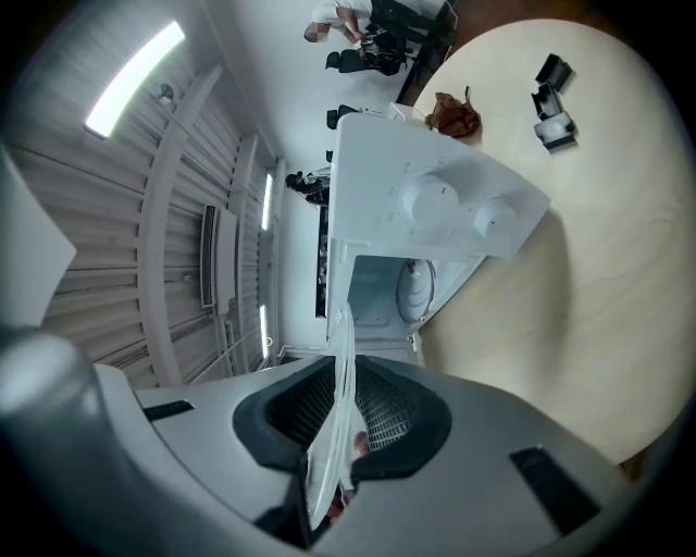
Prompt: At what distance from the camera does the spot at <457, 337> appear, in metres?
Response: 0.283

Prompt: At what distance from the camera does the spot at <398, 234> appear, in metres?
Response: 0.141

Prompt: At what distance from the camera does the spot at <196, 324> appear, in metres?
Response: 1.912

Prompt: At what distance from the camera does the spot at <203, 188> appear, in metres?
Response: 1.869

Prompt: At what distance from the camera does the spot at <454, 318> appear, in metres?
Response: 0.300

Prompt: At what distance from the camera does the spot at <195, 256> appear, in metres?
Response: 1.914

